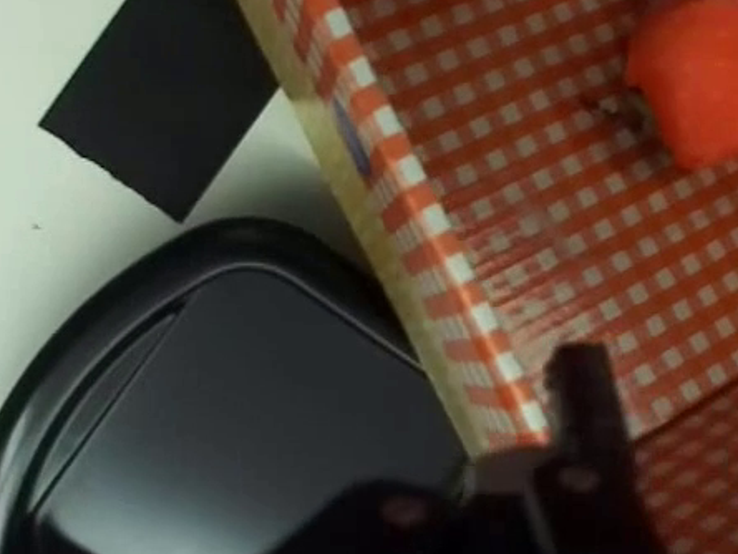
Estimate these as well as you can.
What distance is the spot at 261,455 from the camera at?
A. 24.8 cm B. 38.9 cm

B.

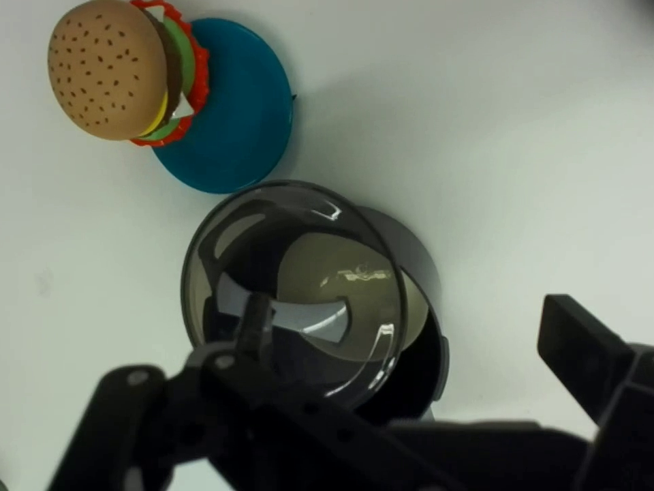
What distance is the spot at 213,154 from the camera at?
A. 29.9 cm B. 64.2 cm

A.

